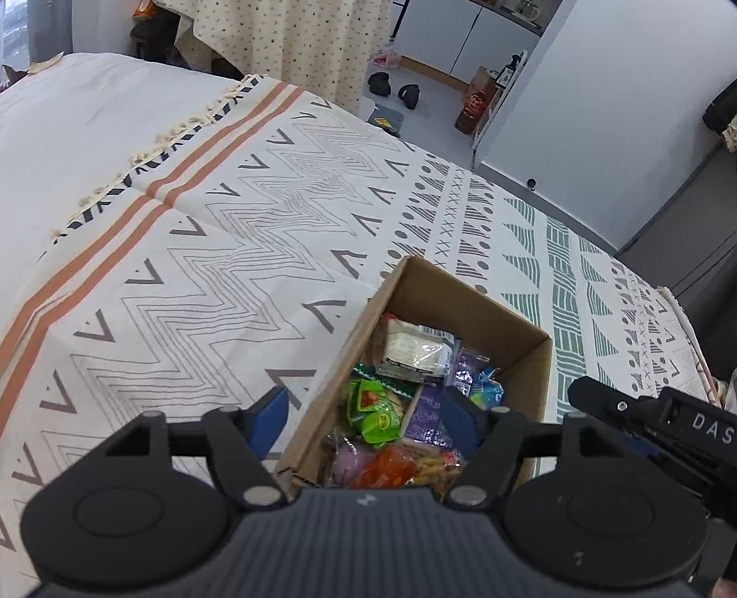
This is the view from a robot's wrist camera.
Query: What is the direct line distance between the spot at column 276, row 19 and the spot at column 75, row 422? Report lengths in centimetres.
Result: Around 76.3 centimeters, point to point.
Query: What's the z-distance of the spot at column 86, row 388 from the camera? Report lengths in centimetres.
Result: Its depth is about 22.9 centimeters.
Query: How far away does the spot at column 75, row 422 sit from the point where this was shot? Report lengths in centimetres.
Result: The spot at column 75, row 422 sits about 21.4 centimeters away.
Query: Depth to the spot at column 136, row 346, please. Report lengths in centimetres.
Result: Close to 26.9 centimeters.
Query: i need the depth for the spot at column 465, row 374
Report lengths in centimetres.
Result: That's 31.0 centimeters.
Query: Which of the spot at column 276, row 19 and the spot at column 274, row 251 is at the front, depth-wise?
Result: It's the spot at column 274, row 251.
